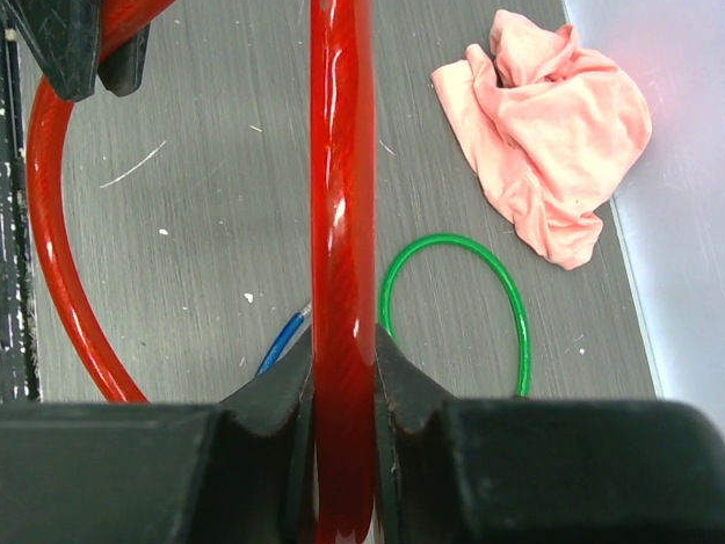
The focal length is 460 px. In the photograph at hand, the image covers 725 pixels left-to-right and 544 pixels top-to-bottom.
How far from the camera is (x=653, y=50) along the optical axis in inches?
23.38

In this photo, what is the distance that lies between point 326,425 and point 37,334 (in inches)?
16.80

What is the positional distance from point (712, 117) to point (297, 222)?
1.647 feet

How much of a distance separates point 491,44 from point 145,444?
677 mm

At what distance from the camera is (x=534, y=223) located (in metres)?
0.567

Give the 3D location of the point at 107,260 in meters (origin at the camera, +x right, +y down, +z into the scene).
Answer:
(-0.245, -0.011, 0.430)

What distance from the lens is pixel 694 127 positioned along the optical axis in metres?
0.560

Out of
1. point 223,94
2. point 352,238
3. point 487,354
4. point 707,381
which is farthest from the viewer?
point 707,381

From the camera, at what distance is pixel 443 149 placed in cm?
57.5

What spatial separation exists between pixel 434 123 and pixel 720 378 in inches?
18.69

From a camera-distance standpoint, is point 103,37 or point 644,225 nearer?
point 103,37

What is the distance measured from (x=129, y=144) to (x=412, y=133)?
0.320 m

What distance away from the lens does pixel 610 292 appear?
2.031 ft

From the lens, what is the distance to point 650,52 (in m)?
0.599

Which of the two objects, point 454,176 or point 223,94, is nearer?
point 223,94

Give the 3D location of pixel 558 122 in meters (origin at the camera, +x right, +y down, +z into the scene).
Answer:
(0.233, -0.178, 0.544)

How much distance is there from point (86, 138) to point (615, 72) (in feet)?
1.919

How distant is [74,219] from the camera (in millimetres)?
428

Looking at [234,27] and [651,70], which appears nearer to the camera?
[234,27]

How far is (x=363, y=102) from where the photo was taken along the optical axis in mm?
82

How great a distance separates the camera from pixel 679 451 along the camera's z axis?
33 mm

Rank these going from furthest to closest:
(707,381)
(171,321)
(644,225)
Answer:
(644,225)
(707,381)
(171,321)

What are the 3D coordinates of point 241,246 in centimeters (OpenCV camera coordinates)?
(-12.6, -2.7, 47.4)
